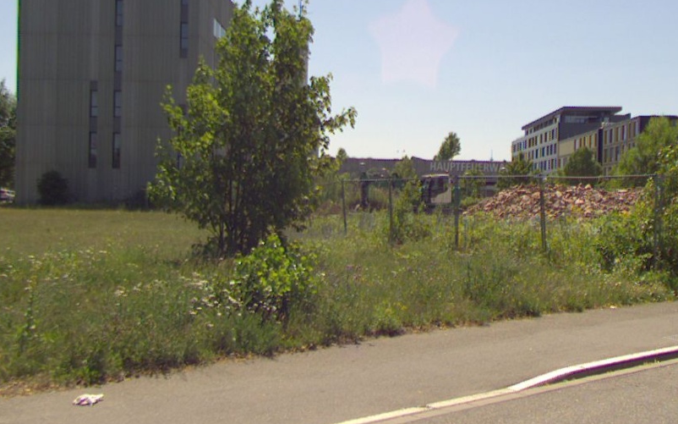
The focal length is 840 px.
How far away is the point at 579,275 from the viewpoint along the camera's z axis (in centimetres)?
1300

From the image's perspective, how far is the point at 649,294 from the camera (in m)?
12.9

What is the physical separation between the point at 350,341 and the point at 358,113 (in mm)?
8548

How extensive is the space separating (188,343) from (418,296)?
3527mm

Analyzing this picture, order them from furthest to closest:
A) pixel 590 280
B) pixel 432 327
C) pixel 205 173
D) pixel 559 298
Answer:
pixel 205 173
pixel 590 280
pixel 559 298
pixel 432 327

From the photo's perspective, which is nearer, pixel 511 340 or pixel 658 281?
pixel 511 340

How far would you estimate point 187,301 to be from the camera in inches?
329

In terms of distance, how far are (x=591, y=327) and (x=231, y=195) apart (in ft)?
31.6

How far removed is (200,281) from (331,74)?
9031 mm

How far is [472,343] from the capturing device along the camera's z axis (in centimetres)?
880

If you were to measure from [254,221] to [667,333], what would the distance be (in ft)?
28.6

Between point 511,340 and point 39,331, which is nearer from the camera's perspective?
point 39,331

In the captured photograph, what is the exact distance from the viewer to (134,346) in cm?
732

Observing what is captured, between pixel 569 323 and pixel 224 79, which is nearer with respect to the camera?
pixel 569 323

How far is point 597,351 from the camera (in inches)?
330

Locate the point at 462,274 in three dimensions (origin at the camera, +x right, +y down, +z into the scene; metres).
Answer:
(1.71, 0.83, 11.61)

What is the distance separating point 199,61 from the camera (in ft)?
54.9

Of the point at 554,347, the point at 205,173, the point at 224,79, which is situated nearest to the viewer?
the point at 554,347

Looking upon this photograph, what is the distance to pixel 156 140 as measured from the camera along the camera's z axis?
53.5 feet

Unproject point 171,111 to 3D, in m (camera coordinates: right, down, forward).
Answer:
(-3.38, -1.95, 16.90)

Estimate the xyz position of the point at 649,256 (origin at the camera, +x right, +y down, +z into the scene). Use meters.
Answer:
(5.38, 0.73, 14.46)

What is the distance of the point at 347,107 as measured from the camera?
16.7 meters

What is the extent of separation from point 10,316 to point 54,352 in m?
1.23
